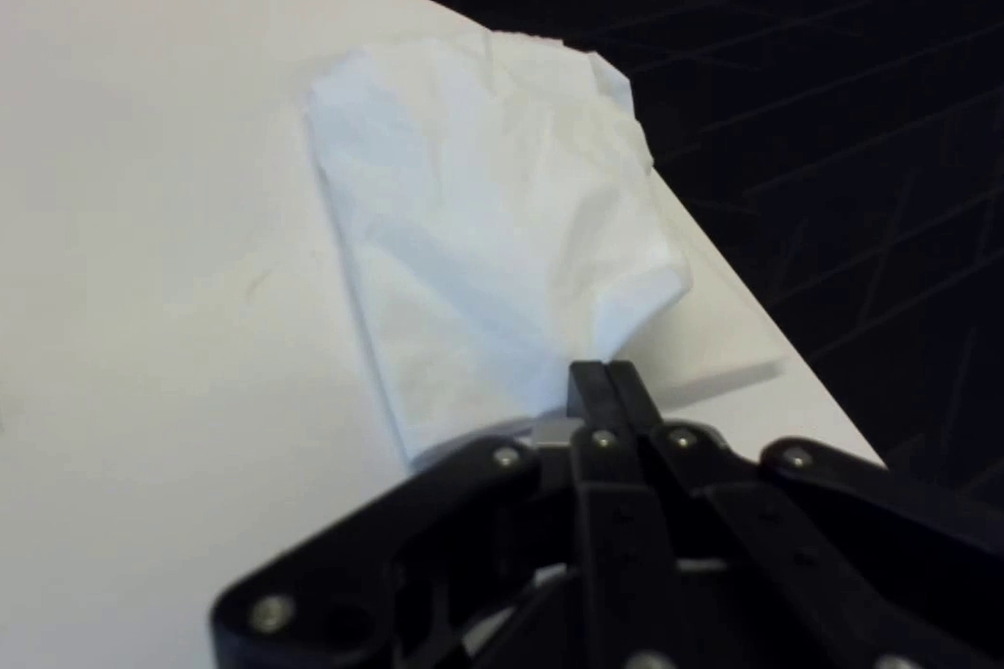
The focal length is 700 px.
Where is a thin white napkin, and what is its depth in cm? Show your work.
Location: (468, 212)
Edges: (344, 266), (653, 170)
Span in pixels = √((653 - 344)² + (266 - 170)²) = 324 px
Real span ≈ 8.8 cm
Depth = focal length · real span / span in pixels = 700 · 8.8 / 324 = 19.0 cm
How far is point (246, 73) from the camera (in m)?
0.209
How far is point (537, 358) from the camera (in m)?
0.167
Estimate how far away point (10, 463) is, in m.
0.152
